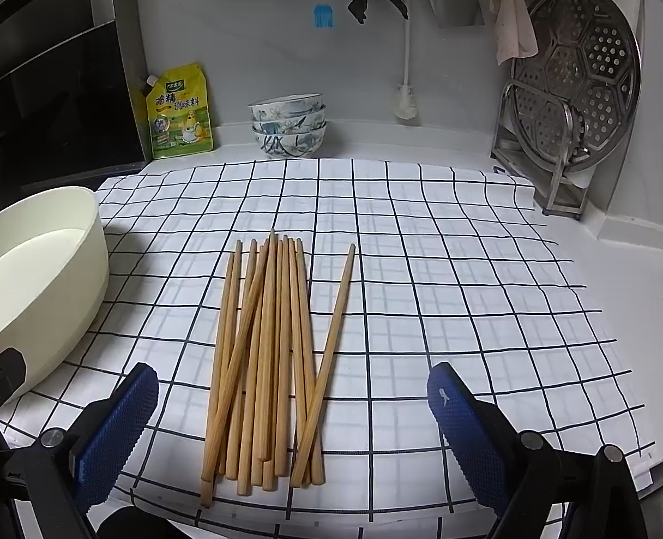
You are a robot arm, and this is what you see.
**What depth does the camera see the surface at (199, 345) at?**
About 24.2 centimeters from the camera.

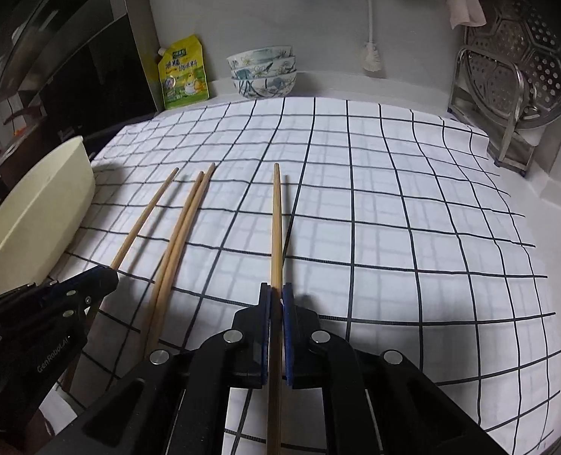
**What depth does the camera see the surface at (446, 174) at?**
About 20.3 centimeters from the camera.

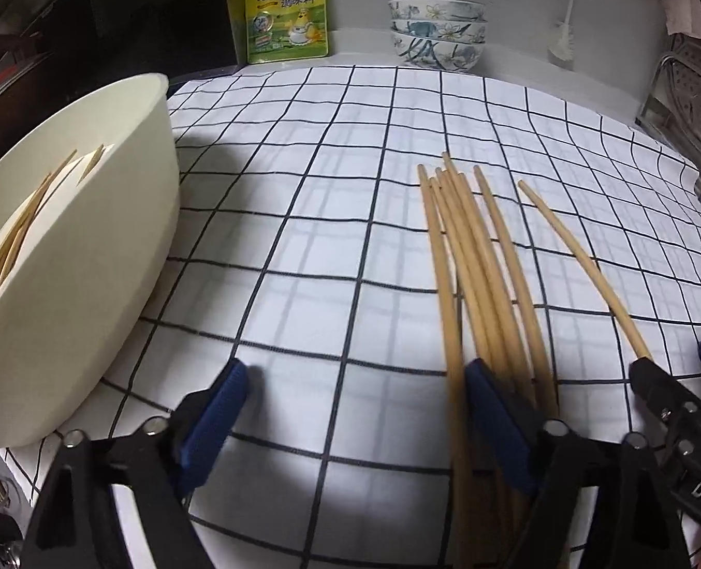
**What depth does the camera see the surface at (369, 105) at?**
About 25.4 centimeters from the camera.

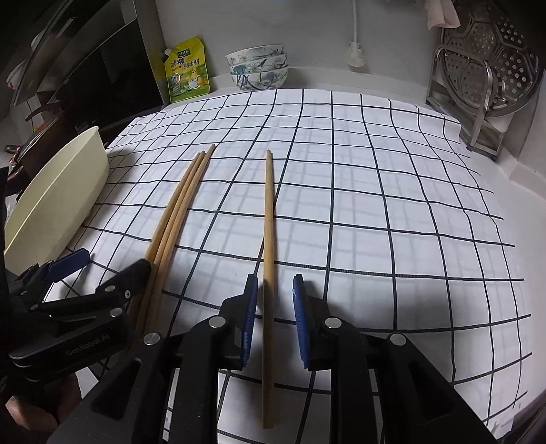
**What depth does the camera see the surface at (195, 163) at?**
About 22.7 centimeters from the camera.

